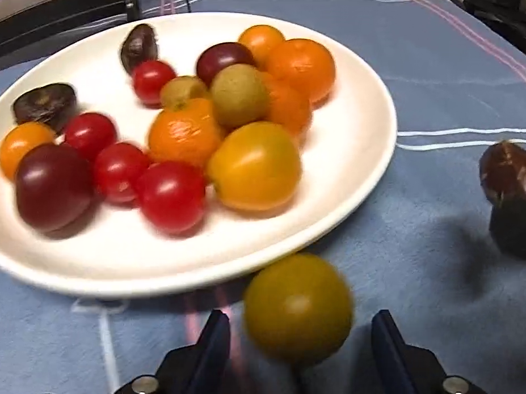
Teleop here, how wide is the yellow-green tomato so I can set the jaws? -> Something like 3.5 centimetres.
